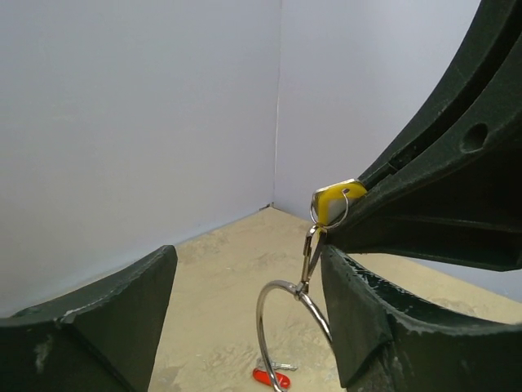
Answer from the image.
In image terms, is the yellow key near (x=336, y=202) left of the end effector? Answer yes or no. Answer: no
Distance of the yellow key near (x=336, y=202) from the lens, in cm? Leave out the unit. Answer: 13.6
